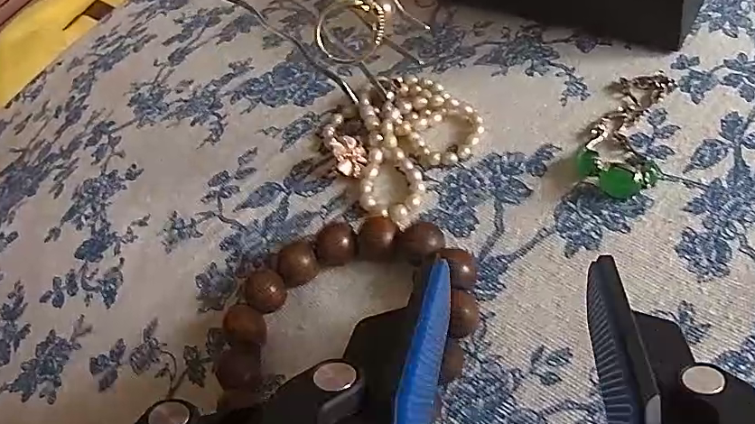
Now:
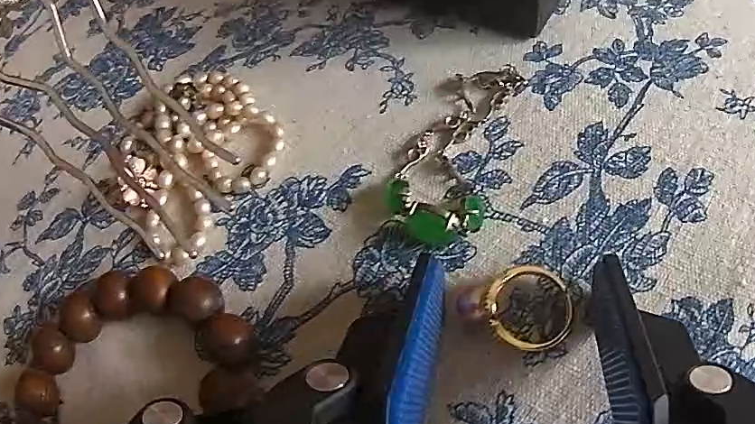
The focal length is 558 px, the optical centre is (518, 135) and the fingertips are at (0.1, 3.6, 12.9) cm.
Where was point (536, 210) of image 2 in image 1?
[696, 173]
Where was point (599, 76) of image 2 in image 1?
[730, 79]
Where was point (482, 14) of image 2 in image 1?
[634, 34]
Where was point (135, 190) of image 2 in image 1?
[350, 162]
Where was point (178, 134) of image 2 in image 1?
[386, 119]
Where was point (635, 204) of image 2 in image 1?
out of view
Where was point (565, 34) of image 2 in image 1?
[700, 50]
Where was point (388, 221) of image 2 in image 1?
[580, 183]
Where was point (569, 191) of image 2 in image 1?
[718, 160]
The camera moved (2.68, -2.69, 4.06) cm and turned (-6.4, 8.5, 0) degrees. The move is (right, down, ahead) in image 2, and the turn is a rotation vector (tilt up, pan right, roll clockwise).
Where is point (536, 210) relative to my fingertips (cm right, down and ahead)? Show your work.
Match in image 1: (696, 173)
Lens distortion: small
Without the rotation = (696, 173) rotated by (6.4, -8.5, 0) degrees = (608, 110)
Shift in y = 110 − 210 = -100 px
Pixels from centre = 110 − 135 = -25 px
Depth = (focal length × move down − pixels from centre × move ahead) / shift = (558 × (-2.69) − (-25) × 4.06) / (-100) = (-1501.02 − (-101.5)) / (-100) = -1399.52 / (-100) = 14.0 cm
Right of the camera = (x − centre x) × depth / focal length = (536 − 518) × 14.0 / 558 = 0.5 cm
Down from the camera = (y − centre y) × depth / focal length = (210 − 135) × 14.0 / 558 = 1.9 cm
Offset = (right, down, depth) − fingertips = (0.5, 1.9, 14.0) − (0.1, 3.6, 12.9) = (0.4, -1.7, 1.1) cm
Between the fingers? maybe
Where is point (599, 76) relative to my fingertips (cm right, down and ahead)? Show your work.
Match in image 1: (730, 79)
Lens distortion: small
Without the rotation = (730, 79) rotated by (6.4, -8.5, 0) degrees = (642, 19)
Shift in y = 19 − 76 = -57 px
Pixels from centre = 19 − 135 = -116 px
Depth = (focal length × move down − pixels from centre × move ahead) / shift = (558 × (-2.69) − (-116) × 4.06) / (-57) = (-1501.02 − (-470.96)) / (-57) = -1030.06 / (-57) = 18.1 cm
Right of the camera = (x − centre x) × depth / focal length = (599 − 518) × 18.1 / 558 = 2.6 cm
Down from the camera = (y − centre y) × depth / focal length = (76 − 135) × 18.1 / 558 = -1.9 cm
Offset = (right, down, depth) − fingertips = (2.6, -1.9, 18.1) − (0.1, 3.6, 12.9) = (2.5, -5.5, 5.2) cm
Between the fingers? no
